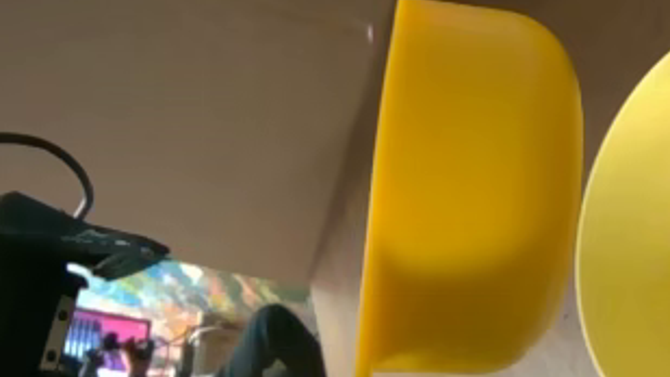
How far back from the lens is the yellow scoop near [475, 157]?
About 9.6cm.
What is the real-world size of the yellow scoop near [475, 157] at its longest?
About 5.5cm.
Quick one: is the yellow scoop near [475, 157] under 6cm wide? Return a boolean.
True
